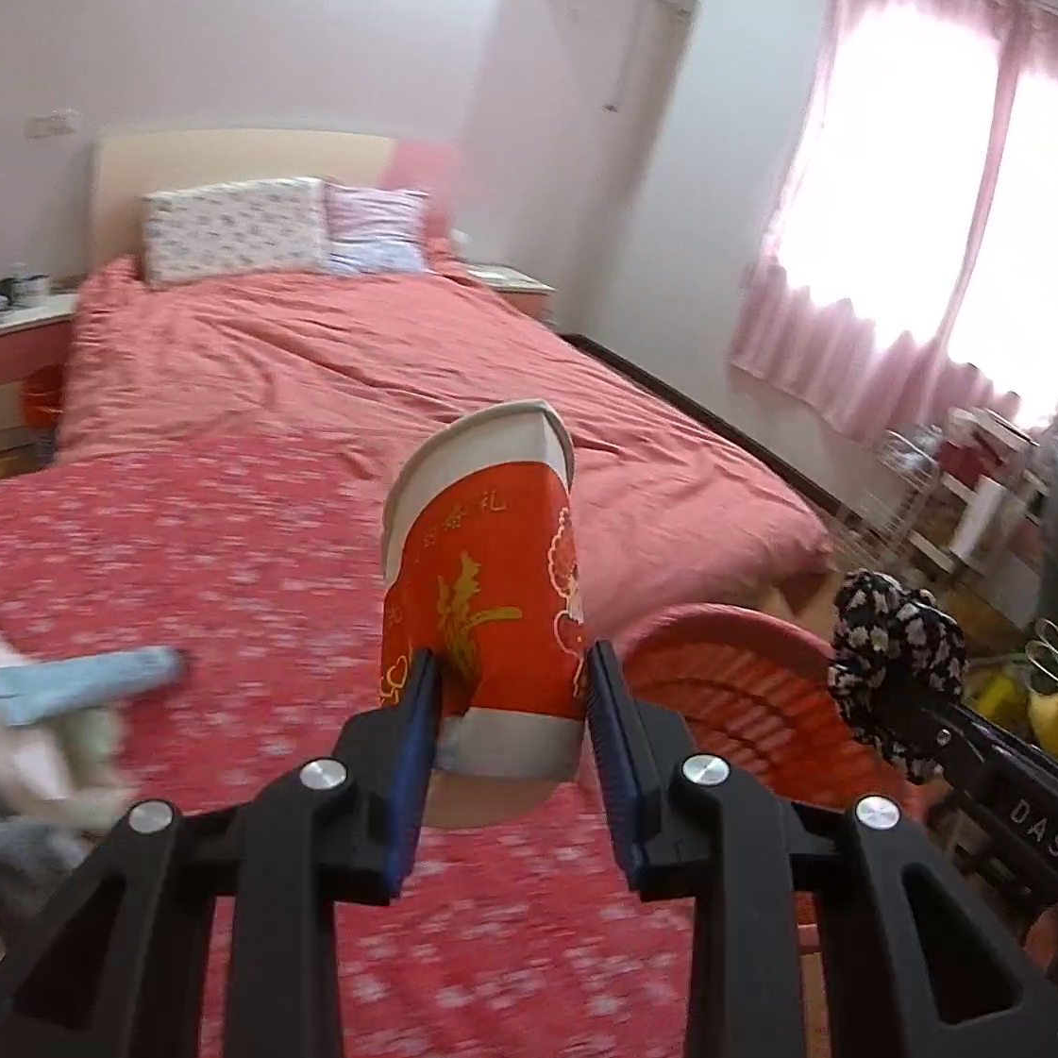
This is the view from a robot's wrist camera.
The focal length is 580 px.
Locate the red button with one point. Not in this picture
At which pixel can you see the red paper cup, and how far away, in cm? 487,588, 11.5 cm
